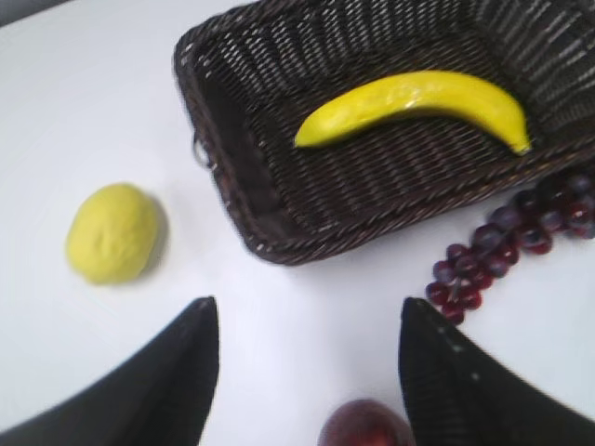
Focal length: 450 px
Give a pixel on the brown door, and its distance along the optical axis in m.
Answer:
no brown door in this image
What distance is the banana located at (417, 101) from the camera at? Use m. Leave out the unit.
Answer:
0.375
From this vantage point, how far off is the black basket located at (231, 187)? Use m. Leave out the unit.
Answer:
0.329
